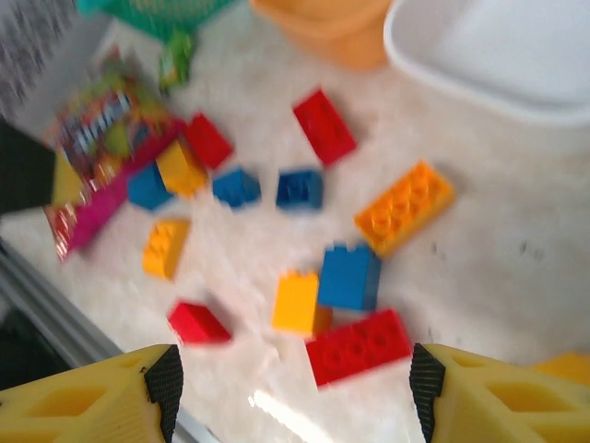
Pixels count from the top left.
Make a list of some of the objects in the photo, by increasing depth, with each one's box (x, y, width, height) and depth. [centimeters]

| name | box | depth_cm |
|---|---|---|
| yellow toy brick | [532, 353, 58, 34] | 19.0 |
| red toy brick | [306, 309, 106, 79] | 22.5 |
| blue toy brick | [318, 244, 64, 67] | 23.5 |
| yellow toy brick | [354, 162, 101, 95] | 24.4 |
| yellow toy brick | [272, 272, 60, 64] | 24.6 |
| white plastic bin | [384, 0, 206, 154] | 25.5 |
| orange plastic bowl | [250, 0, 141, 69] | 26.5 |
| red toy brick | [168, 302, 63, 42] | 28.3 |
| blue toy brick | [277, 169, 47, 41] | 28.7 |
| red toy brick | [293, 89, 63, 79] | 29.4 |
| blue toy brick | [212, 168, 49, 41] | 30.9 |
| yellow toy brick | [143, 219, 47, 61] | 34.4 |
| yellow toy brick | [157, 139, 50, 59] | 35.1 |
| red toy brick | [184, 114, 48, 56] | 36.2 |
| blue toy brick | [127, 162, 46, 49] | 36.9 |
| colorful candy bag | [45, 52, 135, 208] | 40.7 |

